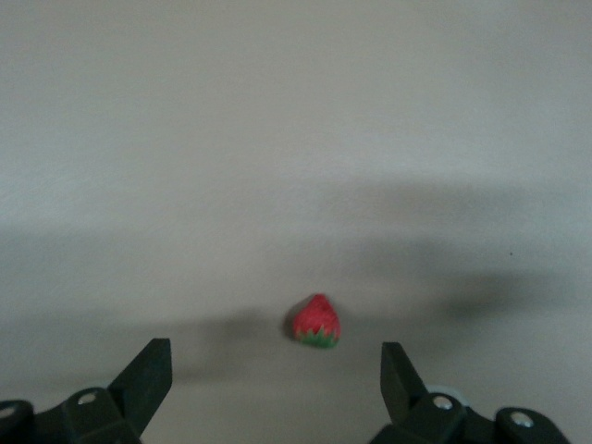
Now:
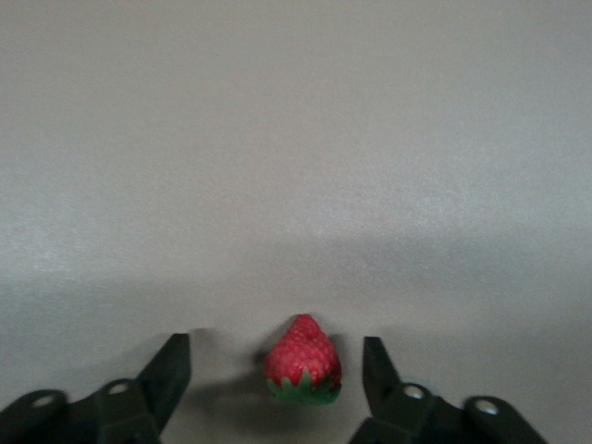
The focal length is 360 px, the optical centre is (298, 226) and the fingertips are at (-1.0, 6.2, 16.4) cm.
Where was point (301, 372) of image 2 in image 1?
[319, 327]
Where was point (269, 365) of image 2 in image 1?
[297, 323]
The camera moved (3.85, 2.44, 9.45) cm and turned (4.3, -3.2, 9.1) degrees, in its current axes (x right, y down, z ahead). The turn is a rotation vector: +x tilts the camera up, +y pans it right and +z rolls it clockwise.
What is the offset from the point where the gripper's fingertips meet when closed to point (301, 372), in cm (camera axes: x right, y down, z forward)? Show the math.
In image 1: (319, 327)
Lens distortion: small
Corrected for the turn = (319, 327) rotated by (-4.3, 3.2, -9.1) degrees = (358, 351)
Parallax in x = 358 − 301 = 57 px
Pixels from centre = 358 − 298 = 60 px
Depth = (focal length × move right − pixels from centre × move ahead) ÷ parallax = (360 × 3.85 − 60 × 9.45) ÷ 57 = (1386 − 567) ÷ 57 = 819 ÷ 57 = 14.4 cm
Right of the camera = (x − centre x) × depth ÷ focal length = (301 − 298) × 14.4 ÷ 360 = 0.1 cm
Down from the camera = (y − centre y) × depth ÷ focal length = (372 − 226) × 14.4 ÷ 360 = 5.8 cm
From the fingertips = (right, down, depth) − fingertips = (0.1, 5.8, 14.4) − (-1.0, 6.2, 16.4) = (1.1, -0.4, -2.0) cm
Between the fingers? yes
